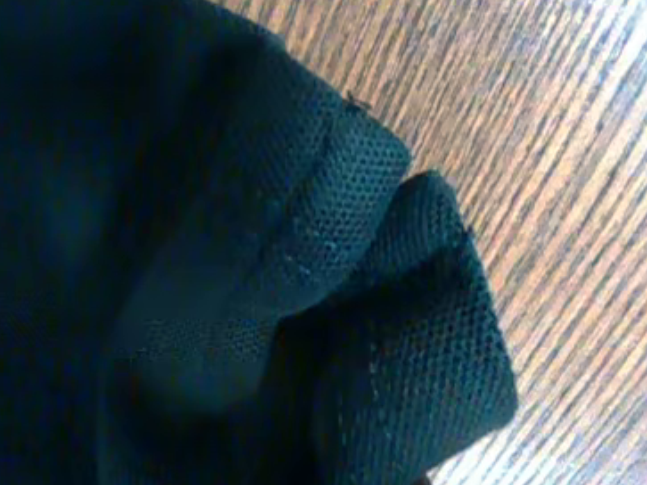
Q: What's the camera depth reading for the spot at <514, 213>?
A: Approx. 8.1 centimeters
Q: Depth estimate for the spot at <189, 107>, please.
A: Approx. 7.7 centimeters
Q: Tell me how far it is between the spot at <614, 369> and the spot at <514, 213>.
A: Approx. 3.0 centimeters
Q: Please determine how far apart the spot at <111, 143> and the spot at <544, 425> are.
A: Approx. 7.9 centimeters
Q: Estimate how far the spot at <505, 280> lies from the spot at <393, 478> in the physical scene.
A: Approx. 3.4 centimeters
